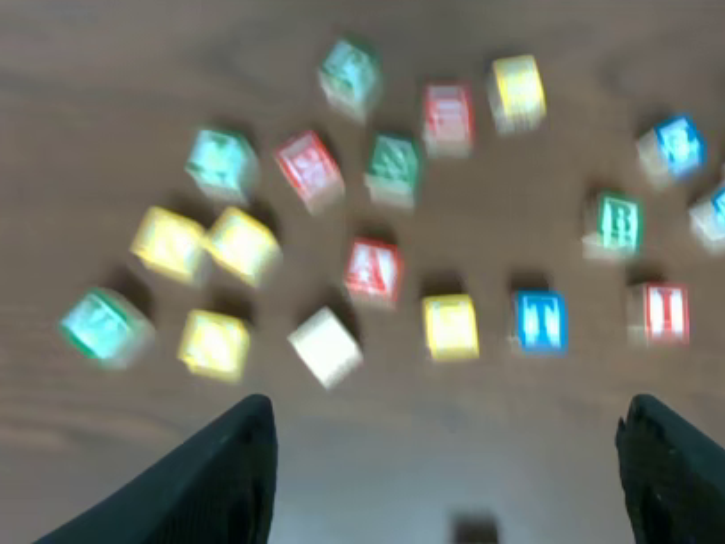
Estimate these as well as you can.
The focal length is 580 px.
Prompt: What side-to-side motion aligns the claw with the green-faced cube seen at (105, 327)? Report lengths in millimeters. Answer in a sentence.
Response: That's 192 mm left.

Prompt: how far is the yellow-faced cube seen at (216, 336) off the gripper centerline, left or right? Report lengths in millimeters. Tell me briefly.
Response: Roughly 132 mm left for the yellow-faced cube seen at (216, 336).

Prompt: tcp to the yellow-faced cube seen at (216, 336) along the approach axis, how far
Report lengths in millimeters. Tell me briefly.
Response: 200 mm in the pointing direction.

